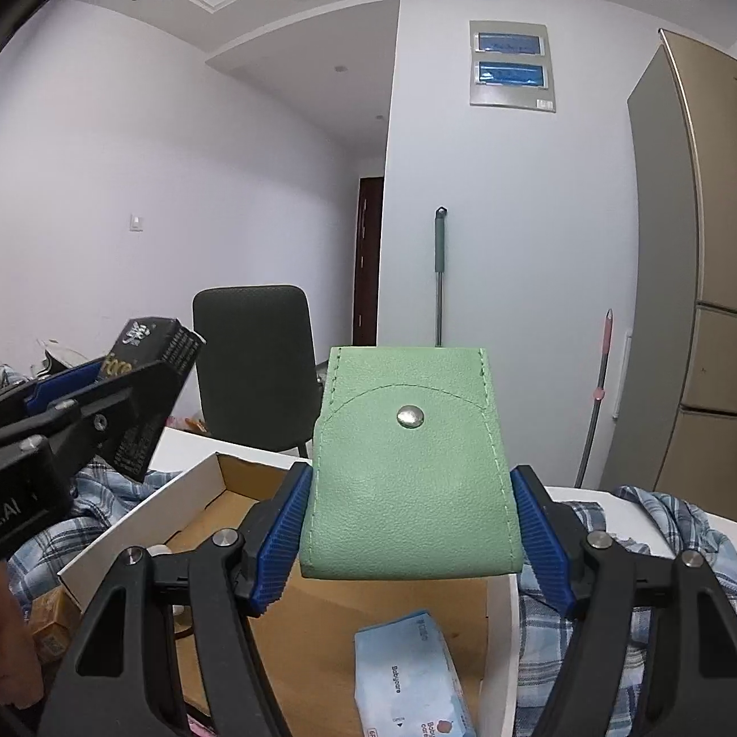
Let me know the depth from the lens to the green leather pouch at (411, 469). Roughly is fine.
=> Approximately 11 cm.
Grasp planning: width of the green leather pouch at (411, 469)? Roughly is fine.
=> Approximately 7 cm.
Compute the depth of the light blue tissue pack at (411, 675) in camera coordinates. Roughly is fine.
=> Approximately 11 cm.
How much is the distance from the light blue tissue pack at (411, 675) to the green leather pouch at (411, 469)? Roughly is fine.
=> Approximately 10 cm.
